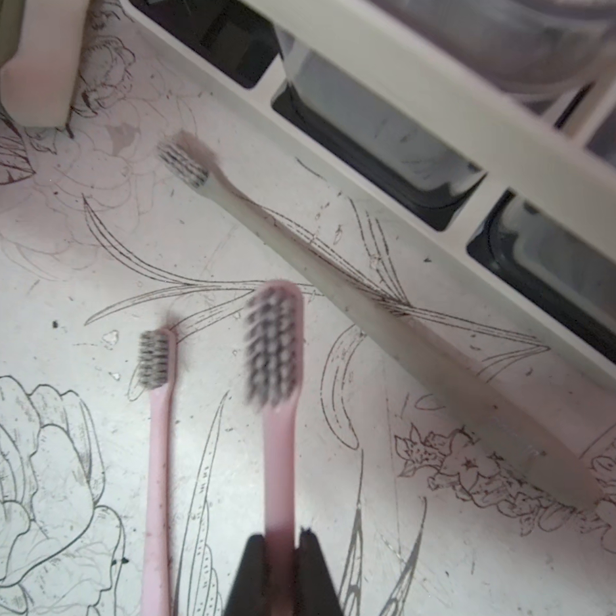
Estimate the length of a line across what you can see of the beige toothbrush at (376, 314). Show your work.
Actual span ≈ 16.6 cm
Edge pixels: (213, 171), (594, 506)
Span in pixels = √((594 − 213)² + (506 − 171)²) = 507 px
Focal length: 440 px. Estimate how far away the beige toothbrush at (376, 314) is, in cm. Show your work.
Depth = focal length × actual span / span in pixels = 440 × 16.6 / 507 = 14.4 cm
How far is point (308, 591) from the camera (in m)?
0.076
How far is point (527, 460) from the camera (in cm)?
14.2
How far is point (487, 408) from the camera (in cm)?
14.3
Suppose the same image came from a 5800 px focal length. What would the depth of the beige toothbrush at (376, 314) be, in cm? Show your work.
Depth = focal length × actual span / span in pixels = 5800 × 16.6 / 507 = 189.9 cm
